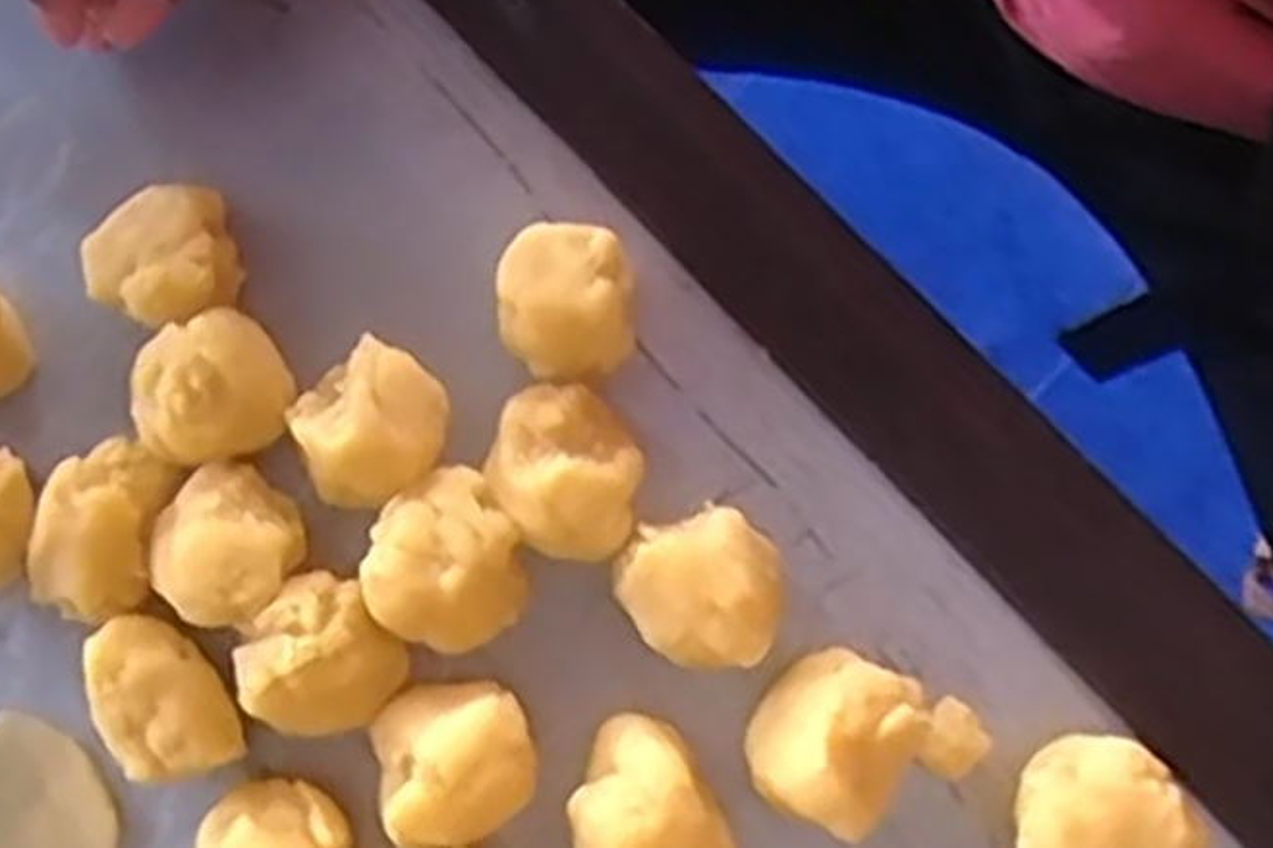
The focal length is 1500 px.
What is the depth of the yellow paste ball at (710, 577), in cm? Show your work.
Opposite edges: (612, 586), (787, 586)
Real size ≈ 3.9 cm
Size in the image = 787 - 612 = 175 px
Distance from the camera = focal length * real size / size in the image = 1500 * 3.9 / 175 = 33.4 cm
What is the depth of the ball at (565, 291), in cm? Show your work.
Opposite edges: (565, 221), (565, 380)
Real size ≈ 3.7 cm
Size in the image = 380 - 221 = 159 px
Distance from the camera = focal length * real size / size in the image = 1500 * 3.7 / 159 = 34.9 cm
